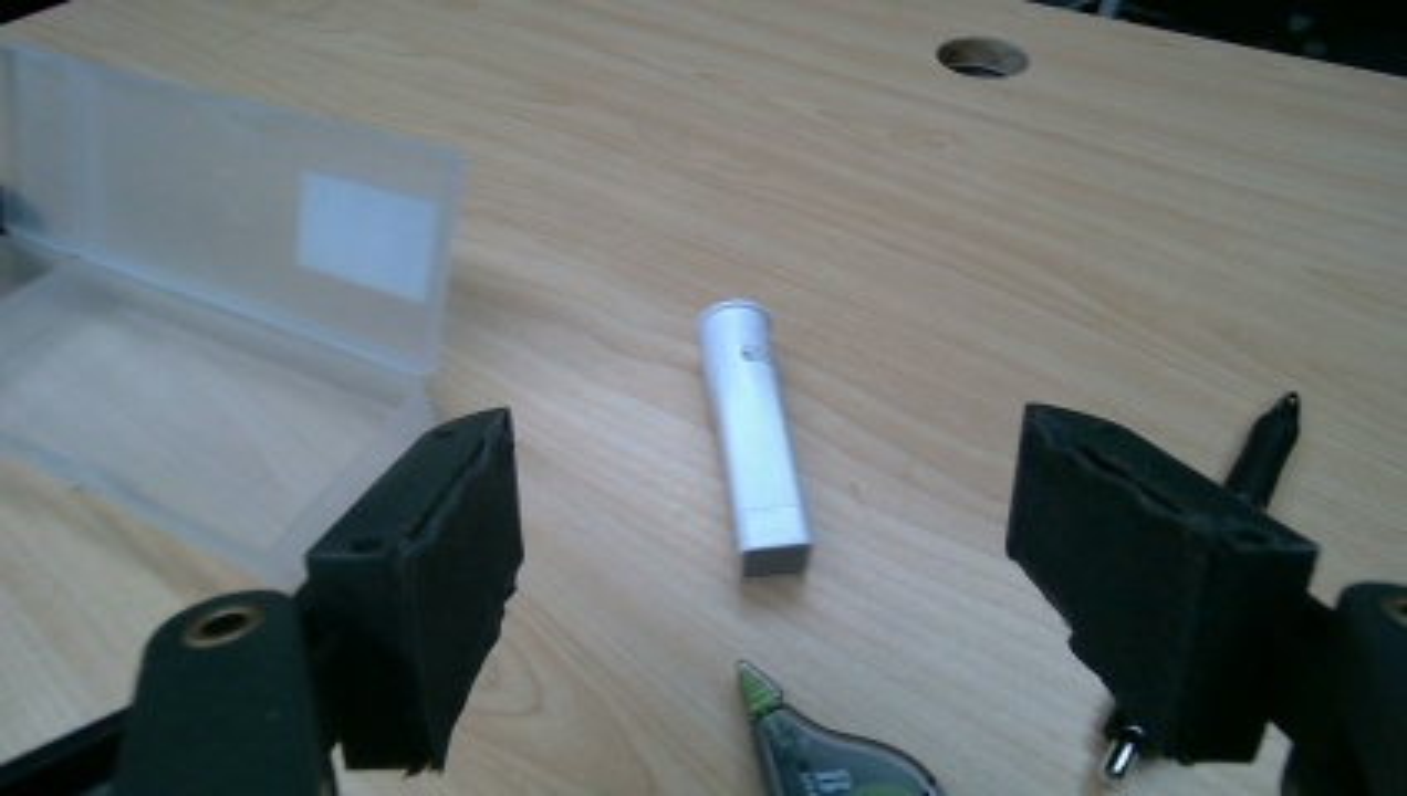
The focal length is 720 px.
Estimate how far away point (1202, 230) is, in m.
0.296
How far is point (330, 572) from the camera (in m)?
0.064
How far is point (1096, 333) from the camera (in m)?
0.261
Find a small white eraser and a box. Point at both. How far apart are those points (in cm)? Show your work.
Small white eraser: pixel (735, 323), depth ~ 23.4 cm
Box: pixel (227, 240), depth ~ 24.7 cm
Gap in the image plane ~ 17.7 cm
Depth gap = 24.7 - 23.4 = 1.3 cm
Straight-line distance = sqrt(gap in the image plane**2 + depth gap**2) = sqrt(17.7**2 + 1.3**2) = 17.7 cm
